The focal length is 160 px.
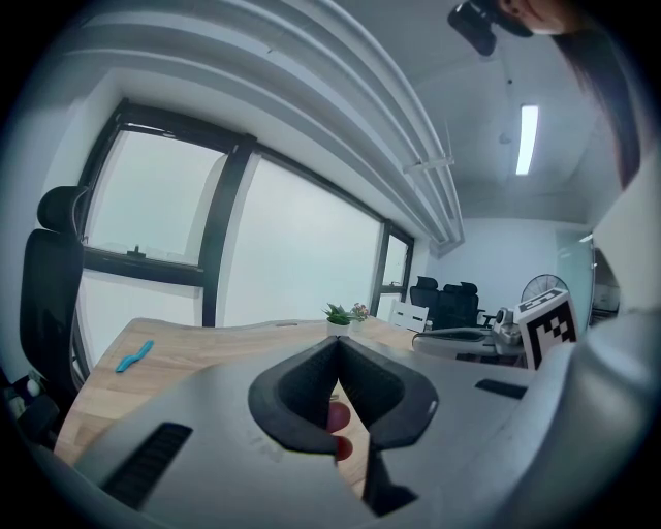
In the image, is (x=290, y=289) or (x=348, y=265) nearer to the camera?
(x=290, y=289)

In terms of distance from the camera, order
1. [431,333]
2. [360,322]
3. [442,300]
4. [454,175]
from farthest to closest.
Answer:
1. [454,175]
2. [442,300]
3. [360,322]
4. [431,333]

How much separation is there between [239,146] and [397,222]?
5.988 ft

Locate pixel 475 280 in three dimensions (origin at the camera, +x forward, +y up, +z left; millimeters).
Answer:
(2304, -335, -2688)

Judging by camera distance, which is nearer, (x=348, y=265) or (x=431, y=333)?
(x=431, y=333)

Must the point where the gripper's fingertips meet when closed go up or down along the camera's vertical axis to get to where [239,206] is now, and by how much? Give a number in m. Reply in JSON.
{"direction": "up", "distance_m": 0.407}

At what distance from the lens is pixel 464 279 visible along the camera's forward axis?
2465 mm

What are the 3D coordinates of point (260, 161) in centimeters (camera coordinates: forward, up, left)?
(89.9, 69.0, 48.6)

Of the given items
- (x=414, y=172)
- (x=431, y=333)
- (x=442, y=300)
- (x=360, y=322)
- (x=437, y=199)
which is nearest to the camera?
(x=431, y=333)

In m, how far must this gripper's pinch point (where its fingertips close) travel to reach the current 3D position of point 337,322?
0.577

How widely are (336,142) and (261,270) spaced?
100.9cm

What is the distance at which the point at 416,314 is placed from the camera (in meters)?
1.304

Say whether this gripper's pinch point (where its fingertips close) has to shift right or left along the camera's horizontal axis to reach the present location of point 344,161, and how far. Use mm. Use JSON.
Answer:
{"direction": "right", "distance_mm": 75}

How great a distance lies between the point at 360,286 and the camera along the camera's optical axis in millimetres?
1726

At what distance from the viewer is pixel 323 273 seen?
4.464 ft

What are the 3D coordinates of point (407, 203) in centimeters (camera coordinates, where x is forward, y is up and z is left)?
(164.8, 69.7, -87.7)

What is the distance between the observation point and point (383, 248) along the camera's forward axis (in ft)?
6.071

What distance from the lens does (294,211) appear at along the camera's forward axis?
112.0cm

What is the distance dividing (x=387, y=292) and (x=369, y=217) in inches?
42.52

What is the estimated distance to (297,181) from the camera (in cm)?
110.3

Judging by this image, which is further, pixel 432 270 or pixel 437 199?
pixel 432 270

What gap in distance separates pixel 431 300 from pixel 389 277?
2.140ft

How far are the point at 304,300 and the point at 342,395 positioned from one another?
3.119 ft

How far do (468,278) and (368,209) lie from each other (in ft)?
8.252

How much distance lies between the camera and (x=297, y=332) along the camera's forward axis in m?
0.692

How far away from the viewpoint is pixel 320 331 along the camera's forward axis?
29.50 inches

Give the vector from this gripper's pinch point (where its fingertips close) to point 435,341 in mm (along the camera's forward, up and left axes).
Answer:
(44, -40, -114)
